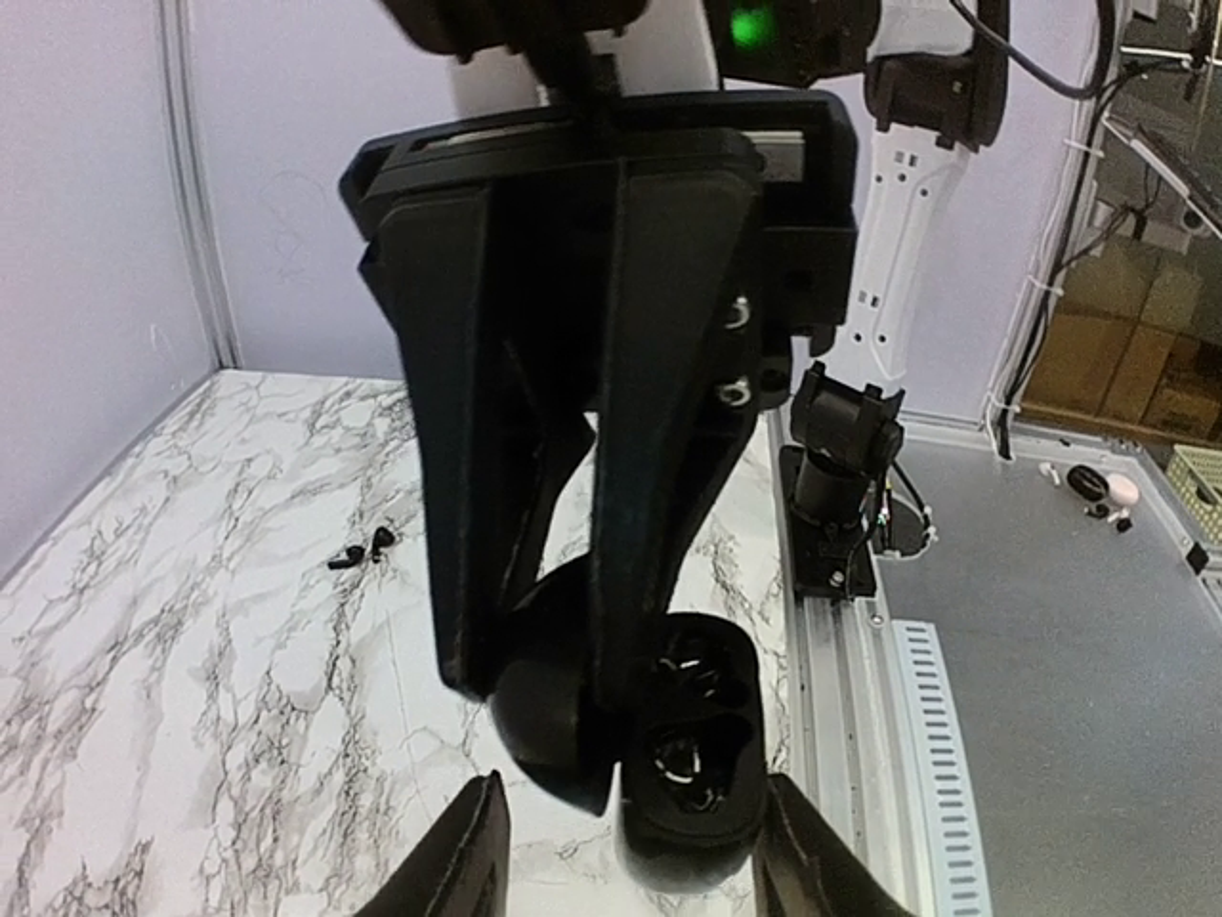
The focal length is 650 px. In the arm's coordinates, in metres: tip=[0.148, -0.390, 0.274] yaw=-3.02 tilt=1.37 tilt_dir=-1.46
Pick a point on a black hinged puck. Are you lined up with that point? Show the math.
Black hinged puck: pixel (688, 757)
Going straight down, the gripper lands at: (628, 806)
Gap right in the picture ≈ 0.008 m
Gap up in the picture ≈ 0.003 m
Picture right, in the arm's axes = (cos(yaw), sin(yaw)) = (cos(-3.02), sin(-3.02)) = (-0.993, -0.121)
Picture up, in the arm's axes = (-sin(yaw), cos(yaw)) = (0.121, -0.993)
Move = gap right * picture right + gap up * picture up = 0.008 * (-0.993, -0.121) + 0.003 * (0.121, -0.993) = (-0.008, -0.004) m
Goal = tip + move = (0.148, -0.390) + (-0.008, -0.004) = (0.140, -0.394) m
Length of the move = sqrt((-0.008)^2 + (-0.004)^2) = 0.009 m
Lined up (within 0.02 m)? 0.009 < 0.02, so yes
